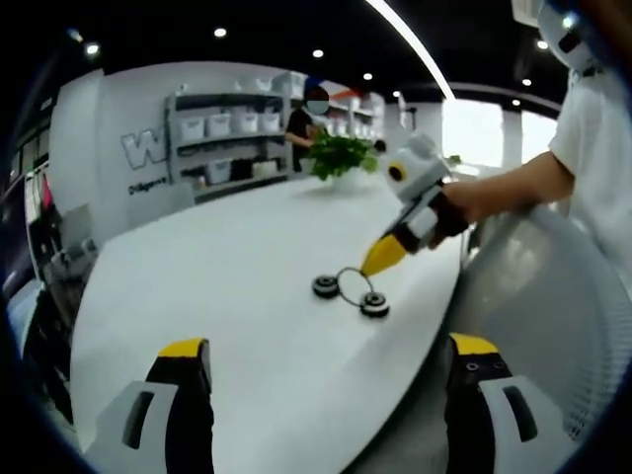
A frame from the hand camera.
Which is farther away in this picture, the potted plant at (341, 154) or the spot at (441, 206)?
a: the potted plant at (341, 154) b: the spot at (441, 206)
a
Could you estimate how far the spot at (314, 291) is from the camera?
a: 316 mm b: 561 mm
a
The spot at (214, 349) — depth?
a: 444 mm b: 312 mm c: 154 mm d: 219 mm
d
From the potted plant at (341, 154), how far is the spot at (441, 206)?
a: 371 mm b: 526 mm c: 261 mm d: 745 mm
d
